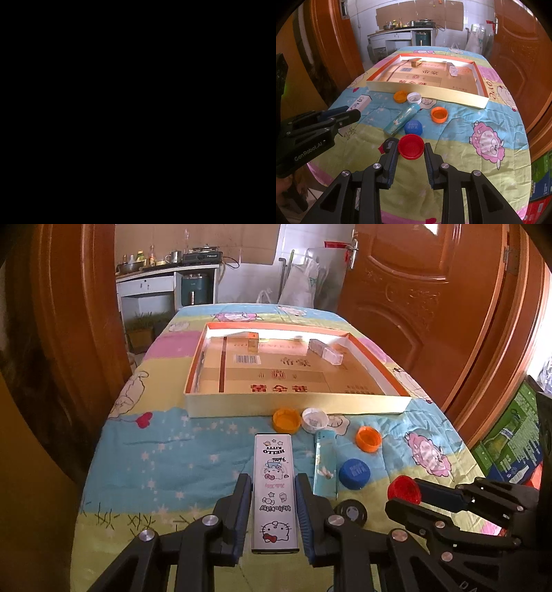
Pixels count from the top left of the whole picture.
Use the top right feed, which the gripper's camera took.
Is it more than 20 in from the camera to the white cap at column 414, row 98?
No.
What's the distance from my viewpoint to the blue cap at column 413, row 127?
6.7 in.
In this image, is the red bottle cap at column 410, row 148 over 10 in away from the camera?
No.
How far is the cartoon-print quilt at column 457, row 155 away from the blue cap at column 413, row 127?
3.2 in.
I'm trying to figure out how much farther back the orange cap at column 400, row 96 is than the slim light-blue box at column 402, row 119. Any idea?
1.9 in.
Judging by depth only, is the cartoon-print quilt at column 457, row 155 nearer to the viewer than the small gold box at column 416, row 63?
Yes.
